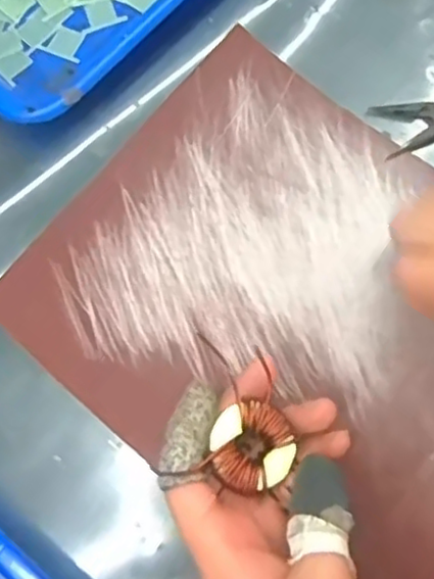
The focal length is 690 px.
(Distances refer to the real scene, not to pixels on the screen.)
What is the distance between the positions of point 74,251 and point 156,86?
0.113m

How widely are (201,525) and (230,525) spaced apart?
0.043ft

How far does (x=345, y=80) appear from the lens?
1.367 feet

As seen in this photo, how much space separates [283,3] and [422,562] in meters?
0.326

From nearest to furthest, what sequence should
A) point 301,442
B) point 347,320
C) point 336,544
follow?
point 336,544, point 301,442, point 347,320

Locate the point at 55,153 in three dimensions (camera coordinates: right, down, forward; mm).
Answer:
(-97, -82, 400)

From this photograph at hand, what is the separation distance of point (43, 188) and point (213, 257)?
0.106 m

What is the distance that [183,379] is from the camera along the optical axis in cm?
37.5

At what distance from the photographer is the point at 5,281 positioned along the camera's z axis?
387 millimetres

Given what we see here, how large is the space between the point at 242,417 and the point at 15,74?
0.250 m

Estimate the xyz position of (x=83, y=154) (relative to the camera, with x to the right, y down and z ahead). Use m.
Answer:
(-0.079, -0.080, 0.395)

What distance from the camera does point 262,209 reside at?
0.397 meters

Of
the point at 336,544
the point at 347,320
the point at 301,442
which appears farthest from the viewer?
the point at 347,320

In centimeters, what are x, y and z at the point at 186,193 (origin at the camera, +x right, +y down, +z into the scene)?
(-1.8, -5.7, 39.8)

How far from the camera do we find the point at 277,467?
321mm

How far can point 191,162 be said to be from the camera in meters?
0.403

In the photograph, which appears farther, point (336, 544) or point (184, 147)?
point (184, 147)

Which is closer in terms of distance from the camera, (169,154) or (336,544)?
(336,544)

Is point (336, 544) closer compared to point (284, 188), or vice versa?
point (336, 544)

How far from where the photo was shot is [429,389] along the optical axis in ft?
1.226

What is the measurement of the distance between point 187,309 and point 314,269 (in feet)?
0.246

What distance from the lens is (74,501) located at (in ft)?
1.203

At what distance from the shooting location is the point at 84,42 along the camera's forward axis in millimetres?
415
